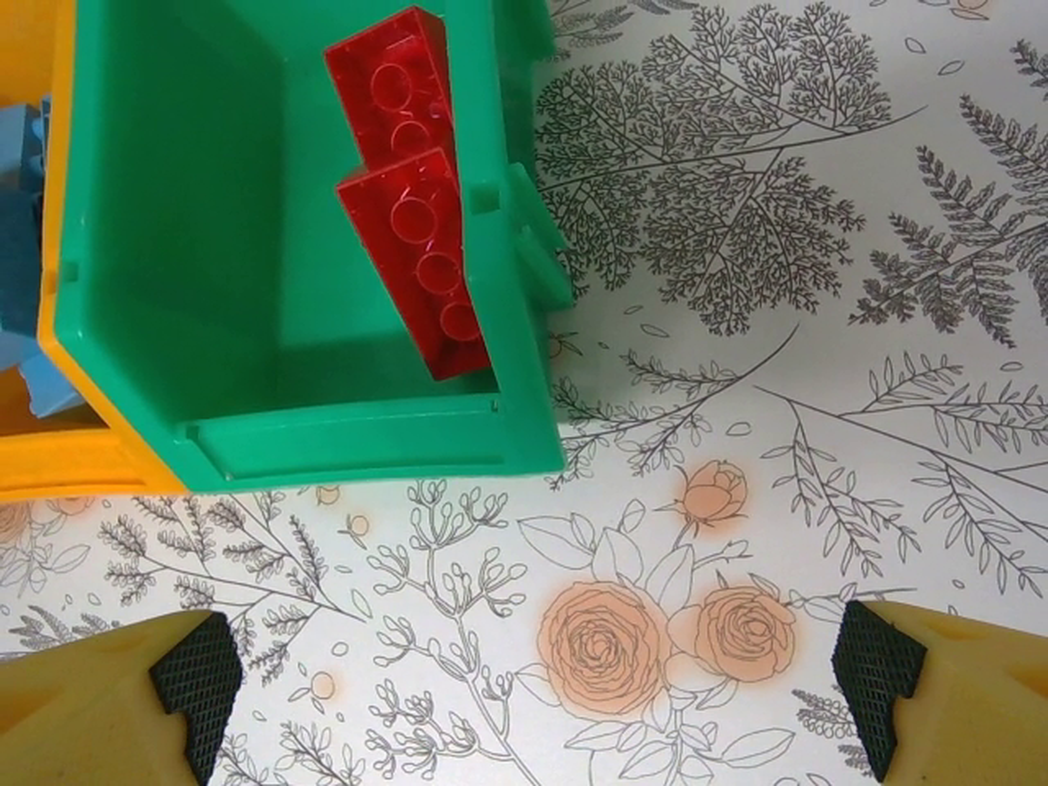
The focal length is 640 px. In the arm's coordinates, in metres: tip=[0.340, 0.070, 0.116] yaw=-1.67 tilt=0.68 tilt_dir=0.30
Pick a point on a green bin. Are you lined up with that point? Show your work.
Green bin: at (328, 442)
Going straight down, the gripper lands at: (636, 569)
Gap right in the picture ≈ -0.078 m
Gap up in the picture ≈ 0.037 m
Picture right, in the arm's axes = (cos(yaw), sin(yaw)) = (cos(-1.67), sin(-1.67)) = (-0.099, -0.995)
Picture up, in the arm's axes = (-sin(yaw), cos(yaw)) = (0.995, -0.099)
Move = gap right * picture right + gap up * picture up = -0.078 * (-0.099, -0.995) + 0.037 * (0.995, -0.099) = (0.045, 0.074) m
New position = tip + move = (0.340, 0.070) + (0.045, 0.074) = (0.385, 0.144) m
Distance to move = sqrt(0.045^2 + 0.074^2) = 0.087 m
Lined up (within 0.02 m)? 0.087 >= 0.02, so no
